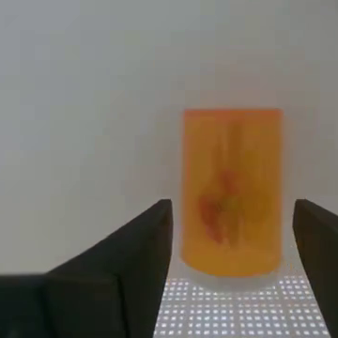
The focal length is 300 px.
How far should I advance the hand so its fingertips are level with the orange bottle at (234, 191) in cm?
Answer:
3.0
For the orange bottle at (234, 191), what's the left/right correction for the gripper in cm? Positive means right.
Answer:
0.5
